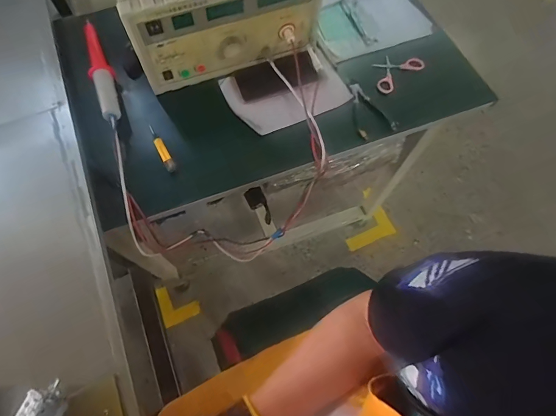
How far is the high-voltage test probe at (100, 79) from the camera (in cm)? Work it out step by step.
Edges: (84, 24), (118, 121)
Physical span across the view: about 19.2 cm
Apparent span = sqrt((118 - 84)^2 + (121 - 24)^2) = 103 px
Focal length: about 360 px
Distance = focal length * physical span / apparent span = 360 * 19.2 / 103 = 67.1 cm
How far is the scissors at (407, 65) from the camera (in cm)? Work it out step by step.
Edges: (378, 91), (420, 59)
Physical span across the view: about 10.0 cm
Apparent span = sqrt((420 - 378)^2 + (91 - 59)^2) = 53 px
Distance = focal length * physical span / apparent span = 360 * 10.0 / 53 = 67.9 cm
